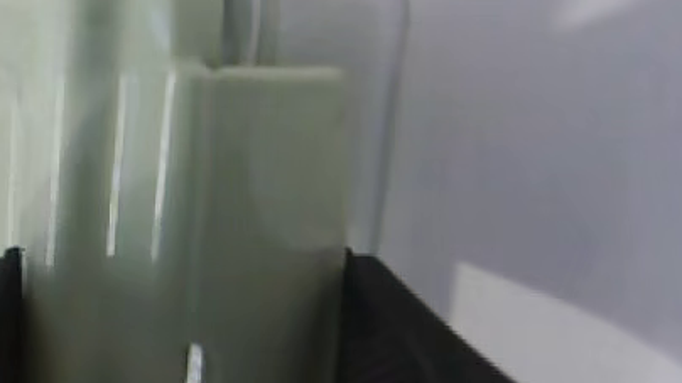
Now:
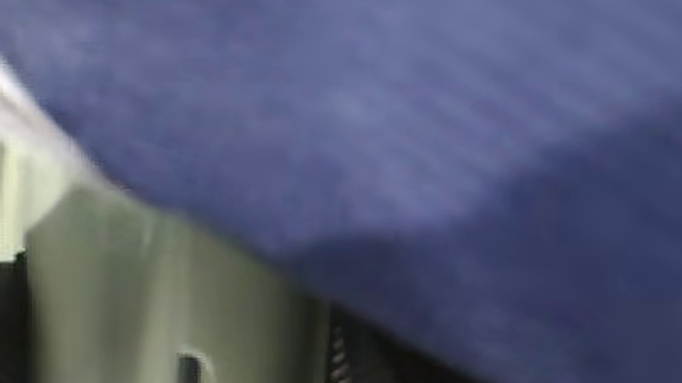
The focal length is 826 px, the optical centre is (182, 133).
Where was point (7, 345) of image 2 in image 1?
on the gripper
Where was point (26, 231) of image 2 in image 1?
moved
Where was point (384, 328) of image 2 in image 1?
on the gripper
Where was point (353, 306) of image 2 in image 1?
on the gripper
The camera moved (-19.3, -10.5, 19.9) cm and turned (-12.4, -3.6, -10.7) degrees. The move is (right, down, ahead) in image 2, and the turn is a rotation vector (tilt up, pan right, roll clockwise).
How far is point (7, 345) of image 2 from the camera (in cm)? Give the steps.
Match in image 1: it moves with the camera, so can't triangulate
Estimated depth ≈ 9.5 cm
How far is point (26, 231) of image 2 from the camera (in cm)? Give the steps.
Match in image 1: it moved, so can't triangulate
Estimated depth ≈ 10.6 cm
